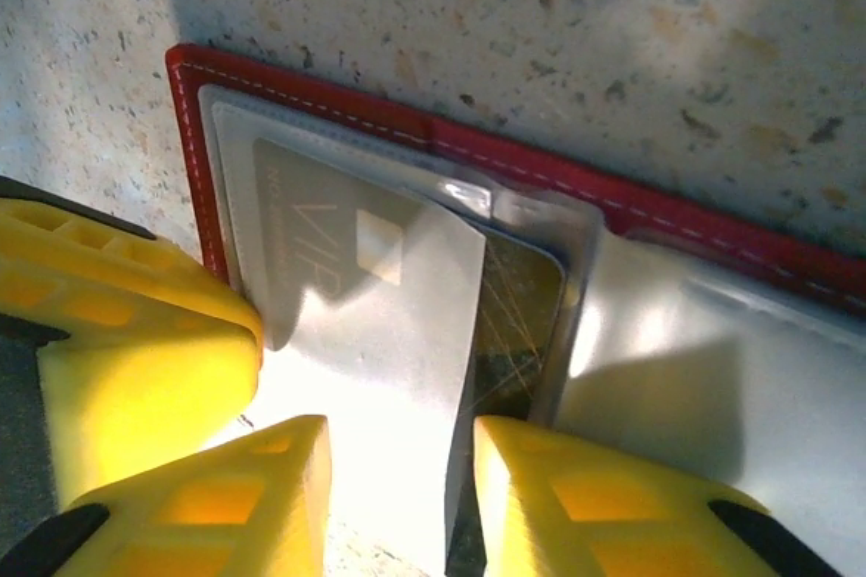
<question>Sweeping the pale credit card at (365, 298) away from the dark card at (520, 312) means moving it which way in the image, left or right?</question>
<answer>Left</answer>
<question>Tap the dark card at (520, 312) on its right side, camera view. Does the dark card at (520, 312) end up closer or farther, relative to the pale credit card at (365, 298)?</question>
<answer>Closer</answer>
